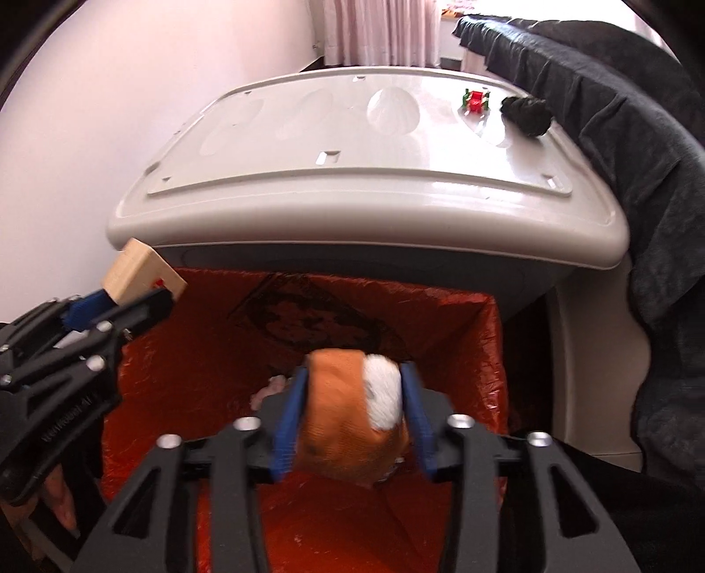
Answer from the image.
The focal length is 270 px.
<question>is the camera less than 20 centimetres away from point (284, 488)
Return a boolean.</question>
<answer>false</answer>
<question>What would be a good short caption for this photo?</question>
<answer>Robot grippers holding items near a lined bin</answer>
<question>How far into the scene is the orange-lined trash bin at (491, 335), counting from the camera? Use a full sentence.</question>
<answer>In this image, the depth of the orange-lined trash bin at (491, 335) is roughly 19.0 centimetres.</answer>
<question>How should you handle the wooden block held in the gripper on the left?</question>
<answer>Keep a steady grip on its sides so it doesn't slip out.</answer>
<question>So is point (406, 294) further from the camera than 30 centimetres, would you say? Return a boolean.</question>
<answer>false</answer>
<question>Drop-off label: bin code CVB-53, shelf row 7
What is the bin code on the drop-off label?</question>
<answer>CVB-53</answer>
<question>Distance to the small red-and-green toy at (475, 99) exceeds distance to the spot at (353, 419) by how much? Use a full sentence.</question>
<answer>Measured from the camera, the small red-and-green toy at (475, 99) sits behind the spot at (353, 419) by 17.8 centimetres.</answer>
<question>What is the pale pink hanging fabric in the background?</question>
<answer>A curtain</answer>
